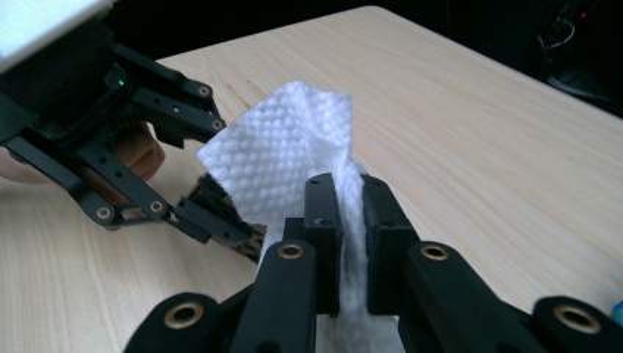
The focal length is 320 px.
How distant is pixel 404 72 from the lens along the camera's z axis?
1.367 ft

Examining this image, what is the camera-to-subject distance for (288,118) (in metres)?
0.121

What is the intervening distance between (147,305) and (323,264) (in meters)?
0.188

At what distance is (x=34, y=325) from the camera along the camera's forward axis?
0.659 ft

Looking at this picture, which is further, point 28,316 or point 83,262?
point 83,262

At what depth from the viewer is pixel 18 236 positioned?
0.805ft

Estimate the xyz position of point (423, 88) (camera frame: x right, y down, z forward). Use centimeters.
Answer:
(13.9, -10.7, 39.2)

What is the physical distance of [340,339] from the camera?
7.8 centimetres

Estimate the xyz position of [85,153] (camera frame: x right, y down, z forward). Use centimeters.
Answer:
(-10.7, -1.1, 15.0)

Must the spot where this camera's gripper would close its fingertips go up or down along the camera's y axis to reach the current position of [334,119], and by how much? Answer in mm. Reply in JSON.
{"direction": "up", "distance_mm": 28}

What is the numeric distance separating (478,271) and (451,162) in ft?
0.368

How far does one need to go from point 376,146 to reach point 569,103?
0.251 metres

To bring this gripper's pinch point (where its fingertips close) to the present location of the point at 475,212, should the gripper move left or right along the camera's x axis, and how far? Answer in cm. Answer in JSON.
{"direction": "right", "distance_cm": 12.8}

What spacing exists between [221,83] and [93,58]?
0.273m

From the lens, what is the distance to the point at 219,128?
177 mm

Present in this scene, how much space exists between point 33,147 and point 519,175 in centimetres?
35.1

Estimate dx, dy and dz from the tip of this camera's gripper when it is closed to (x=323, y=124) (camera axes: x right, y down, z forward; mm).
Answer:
(-4, -27, 11)

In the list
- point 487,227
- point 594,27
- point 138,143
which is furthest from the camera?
point 594,27

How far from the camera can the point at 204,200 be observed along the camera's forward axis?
16.3 cm

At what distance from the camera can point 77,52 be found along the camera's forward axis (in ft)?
0.407

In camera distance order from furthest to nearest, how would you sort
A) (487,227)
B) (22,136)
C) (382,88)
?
(382,88)
(487,227)
(22,136)

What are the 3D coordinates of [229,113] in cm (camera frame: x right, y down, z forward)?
(-9.0, -6.9, 35.3)

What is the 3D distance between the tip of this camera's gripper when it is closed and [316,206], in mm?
32

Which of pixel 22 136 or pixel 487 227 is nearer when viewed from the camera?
pixel 22 136

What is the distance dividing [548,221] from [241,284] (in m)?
0.249

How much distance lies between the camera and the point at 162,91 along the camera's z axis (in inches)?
7.10

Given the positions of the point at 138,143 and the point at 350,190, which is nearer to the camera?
the point at 350,190
